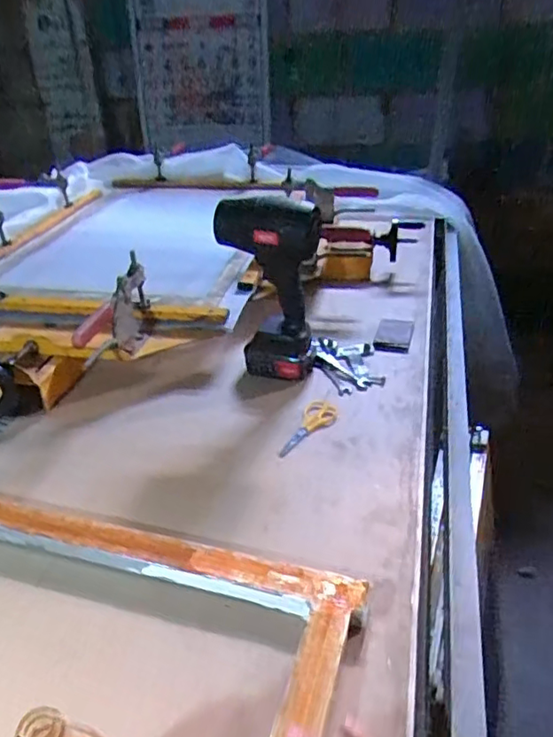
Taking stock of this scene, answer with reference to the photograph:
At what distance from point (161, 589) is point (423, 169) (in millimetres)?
1784

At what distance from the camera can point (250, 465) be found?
786 mm

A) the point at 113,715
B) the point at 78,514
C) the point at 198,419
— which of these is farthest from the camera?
the point at 198,419

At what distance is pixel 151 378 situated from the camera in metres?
0.956

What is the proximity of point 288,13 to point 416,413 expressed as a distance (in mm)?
1395

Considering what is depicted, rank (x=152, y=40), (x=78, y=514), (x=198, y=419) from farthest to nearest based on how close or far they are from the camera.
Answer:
(x=152, y=40)
(x=198, y=419)
(x=78, y=514)

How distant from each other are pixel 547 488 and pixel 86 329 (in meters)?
1.601

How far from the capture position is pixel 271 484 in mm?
746

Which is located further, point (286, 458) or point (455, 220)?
point (455, 220)

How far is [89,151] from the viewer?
225.0 cm

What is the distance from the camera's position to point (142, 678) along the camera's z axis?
0.551 m

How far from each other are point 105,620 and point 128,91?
76.31 inches

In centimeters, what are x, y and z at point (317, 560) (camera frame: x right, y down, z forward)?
(4.6, 21.6, 66.7)

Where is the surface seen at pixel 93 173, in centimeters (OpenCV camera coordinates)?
(-47.9, -51.1, 155.1)

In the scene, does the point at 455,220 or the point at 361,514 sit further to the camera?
the point at 455,220

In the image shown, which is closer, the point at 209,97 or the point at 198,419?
the point at 198,419

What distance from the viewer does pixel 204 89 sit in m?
2.110

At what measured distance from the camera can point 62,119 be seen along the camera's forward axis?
2.157 meters

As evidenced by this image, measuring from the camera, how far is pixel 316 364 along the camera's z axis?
39.21 inches

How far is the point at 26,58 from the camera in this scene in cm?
201.3

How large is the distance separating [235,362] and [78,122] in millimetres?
1598

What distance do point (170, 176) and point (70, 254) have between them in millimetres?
408

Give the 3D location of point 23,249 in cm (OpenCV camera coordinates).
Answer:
(-57.0, -26.8, 133.5)
